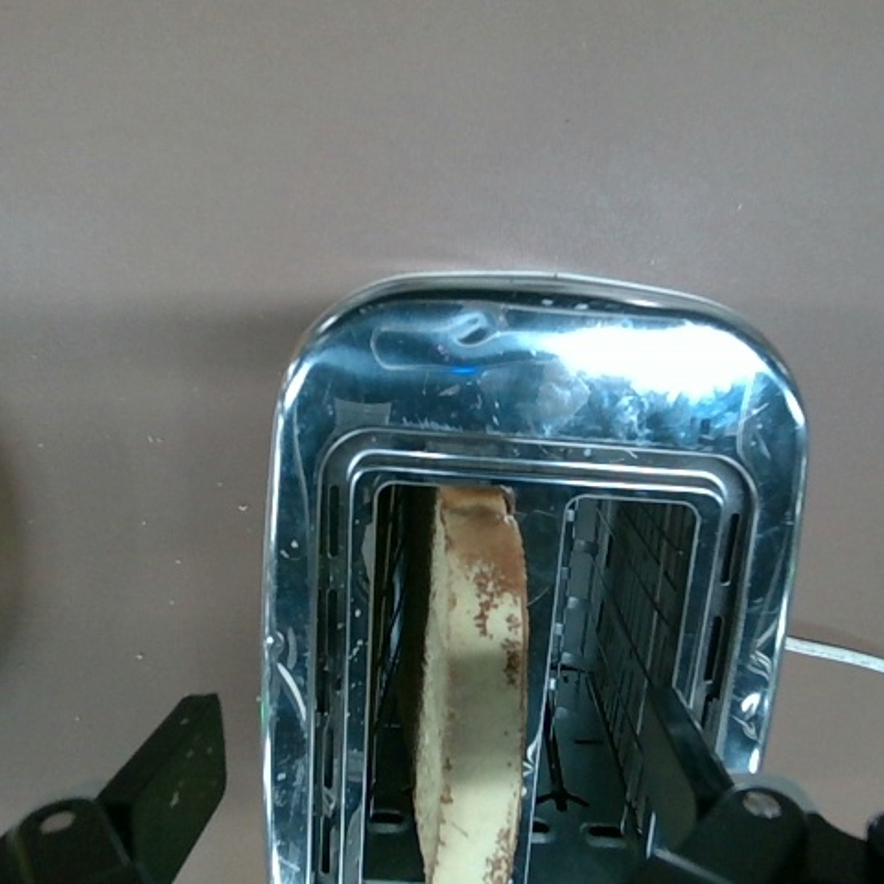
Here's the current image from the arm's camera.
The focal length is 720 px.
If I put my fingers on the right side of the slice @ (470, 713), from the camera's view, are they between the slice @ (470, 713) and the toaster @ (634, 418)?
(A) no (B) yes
B

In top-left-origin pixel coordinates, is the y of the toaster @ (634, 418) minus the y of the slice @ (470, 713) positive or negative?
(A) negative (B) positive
A

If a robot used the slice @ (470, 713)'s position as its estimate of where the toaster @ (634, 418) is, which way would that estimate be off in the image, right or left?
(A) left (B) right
A

